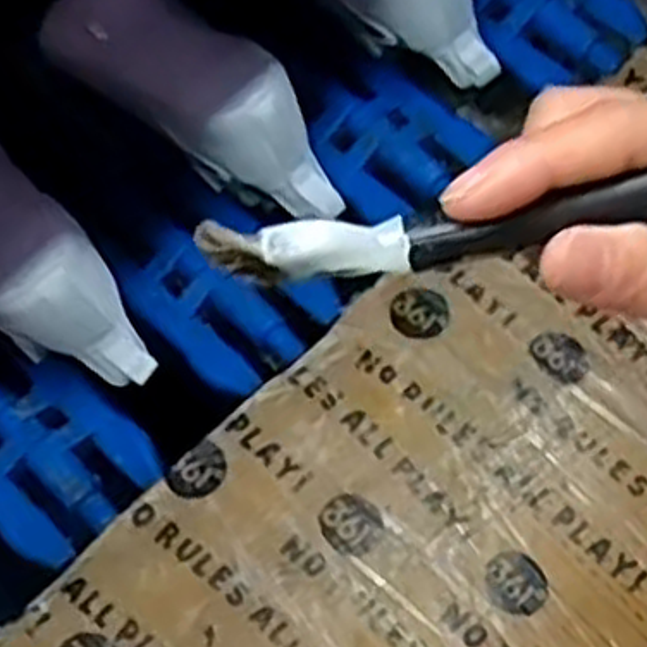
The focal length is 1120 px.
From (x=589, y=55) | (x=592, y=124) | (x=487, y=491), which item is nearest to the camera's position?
(x=592, y=124)

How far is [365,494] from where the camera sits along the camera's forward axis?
576 mm

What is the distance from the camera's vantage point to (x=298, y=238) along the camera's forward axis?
11.34 inches

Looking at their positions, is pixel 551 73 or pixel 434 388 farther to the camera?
pixel 551 73

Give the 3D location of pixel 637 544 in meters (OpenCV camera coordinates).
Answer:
(0.161, 0.113, 0.554)

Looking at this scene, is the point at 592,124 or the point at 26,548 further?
the point at 26,548

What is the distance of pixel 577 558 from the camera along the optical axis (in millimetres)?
553

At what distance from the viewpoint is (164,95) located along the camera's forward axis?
0.652 meters

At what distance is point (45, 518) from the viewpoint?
0.628 m

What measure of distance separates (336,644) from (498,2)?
0.452 m

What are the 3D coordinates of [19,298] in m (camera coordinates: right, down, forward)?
(-0.155, -0.011, 0.602)

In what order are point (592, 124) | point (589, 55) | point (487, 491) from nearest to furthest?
point (592, 124) < point (487, 491) < point (589, 55)

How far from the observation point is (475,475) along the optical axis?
1.889ft

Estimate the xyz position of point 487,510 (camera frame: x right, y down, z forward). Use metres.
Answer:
(0.085, 0.096, 0.567)

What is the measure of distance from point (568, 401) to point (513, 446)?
38 millimetres

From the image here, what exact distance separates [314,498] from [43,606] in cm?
14.6

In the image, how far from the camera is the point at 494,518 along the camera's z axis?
0.565 meters

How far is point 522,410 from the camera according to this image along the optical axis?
0.587 m

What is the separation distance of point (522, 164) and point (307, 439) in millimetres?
341

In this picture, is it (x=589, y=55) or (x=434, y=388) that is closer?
(x=434, y=388)

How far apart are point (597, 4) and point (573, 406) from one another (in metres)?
0.305

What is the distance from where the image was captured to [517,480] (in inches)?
22.54

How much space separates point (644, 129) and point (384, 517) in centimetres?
32.7
